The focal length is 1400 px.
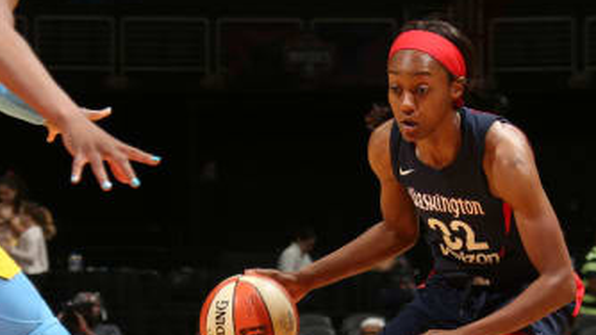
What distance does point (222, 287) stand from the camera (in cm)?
462

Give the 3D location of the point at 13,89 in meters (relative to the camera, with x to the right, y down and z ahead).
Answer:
(-0.58, -0.16, 2.92)

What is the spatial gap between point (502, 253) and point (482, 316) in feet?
0.69

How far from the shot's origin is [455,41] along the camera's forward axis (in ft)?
14.5

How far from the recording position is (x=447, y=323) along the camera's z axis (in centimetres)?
446

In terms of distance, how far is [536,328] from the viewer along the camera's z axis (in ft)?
14.7

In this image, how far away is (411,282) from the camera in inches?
540

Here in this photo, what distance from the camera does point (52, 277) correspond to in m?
13.5

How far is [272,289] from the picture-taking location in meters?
4.54

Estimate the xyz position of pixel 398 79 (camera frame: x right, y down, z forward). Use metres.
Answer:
(0.31, -0.27, 4.33)

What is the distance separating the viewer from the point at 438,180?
4435 mm

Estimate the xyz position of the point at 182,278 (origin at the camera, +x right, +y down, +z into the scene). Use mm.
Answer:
(-1169, 1141, 14410)

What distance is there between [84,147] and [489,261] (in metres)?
1.94

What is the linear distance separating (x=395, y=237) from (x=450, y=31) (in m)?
0.77

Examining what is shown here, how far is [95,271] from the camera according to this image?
14.1 metres
